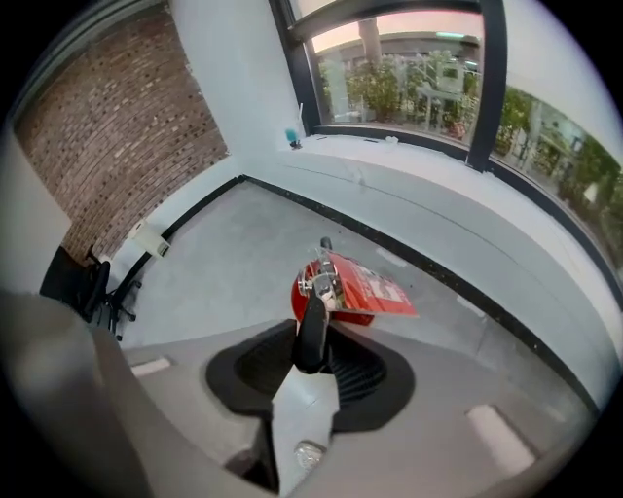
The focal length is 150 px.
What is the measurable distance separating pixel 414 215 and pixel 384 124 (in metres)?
0.52

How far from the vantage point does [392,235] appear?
1.941 feet

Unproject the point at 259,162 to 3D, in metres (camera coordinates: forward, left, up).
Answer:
(1.052, 0.438, 0.692)

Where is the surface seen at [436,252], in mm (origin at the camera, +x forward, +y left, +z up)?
(462, -466, -16)

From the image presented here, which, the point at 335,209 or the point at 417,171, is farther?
the point at 335,209

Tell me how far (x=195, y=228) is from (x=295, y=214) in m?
1.13

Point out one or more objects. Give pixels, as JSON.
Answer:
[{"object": "black handle", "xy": [311, 321]}, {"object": "red tag", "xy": [375, 288]}]

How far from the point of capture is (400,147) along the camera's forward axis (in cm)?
49.5

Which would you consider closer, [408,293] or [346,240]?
[408,293]

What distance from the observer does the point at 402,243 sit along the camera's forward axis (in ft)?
1.88

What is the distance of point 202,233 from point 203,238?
9.3 cm

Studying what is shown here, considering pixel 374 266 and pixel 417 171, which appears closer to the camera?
pixel 417 171

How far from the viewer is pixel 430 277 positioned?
536 mm

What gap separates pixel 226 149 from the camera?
1376 millimetres

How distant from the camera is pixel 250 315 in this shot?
0.61 metres

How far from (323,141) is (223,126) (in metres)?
1.21

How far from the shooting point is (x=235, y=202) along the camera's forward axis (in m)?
1.33

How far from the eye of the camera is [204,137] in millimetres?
1149
